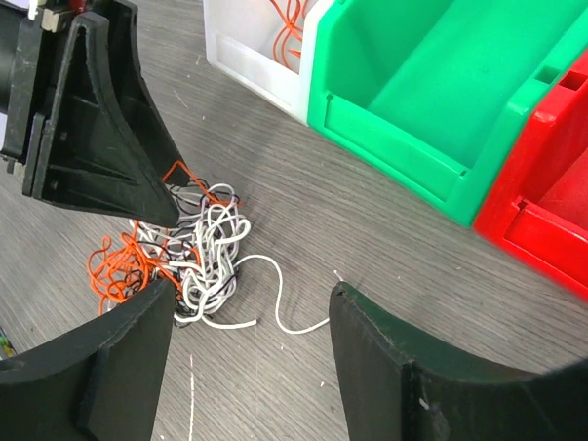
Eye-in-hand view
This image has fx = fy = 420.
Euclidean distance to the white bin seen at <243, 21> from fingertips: 258 millimetres
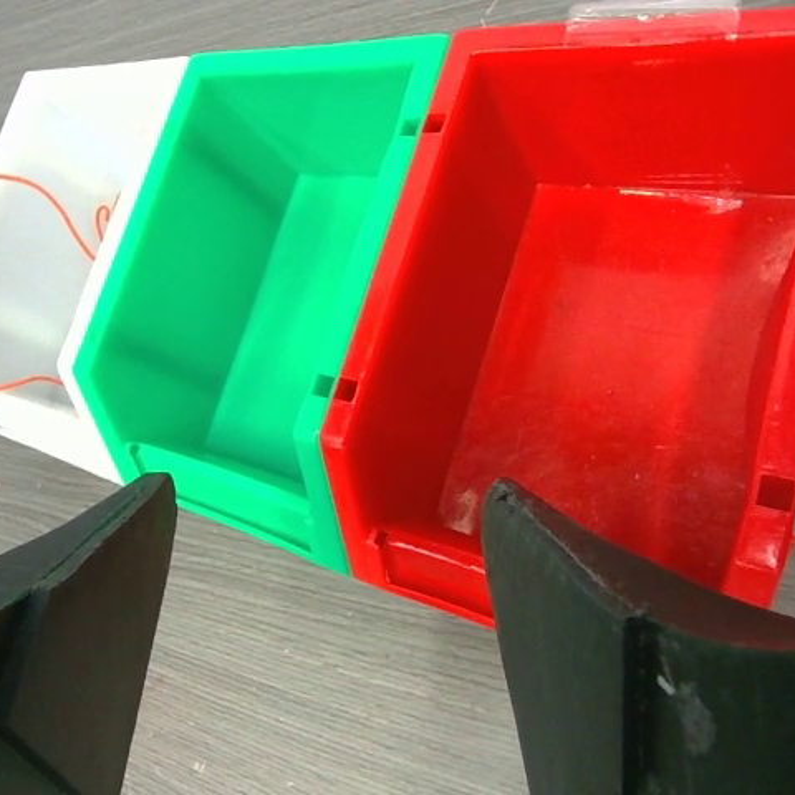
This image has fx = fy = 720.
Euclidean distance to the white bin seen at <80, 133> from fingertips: 312 millimetres
